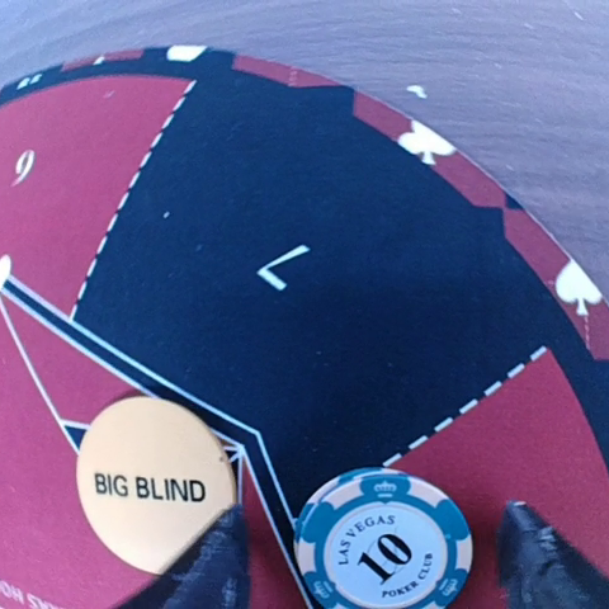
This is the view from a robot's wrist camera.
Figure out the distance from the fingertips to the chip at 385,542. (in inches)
0.2 in
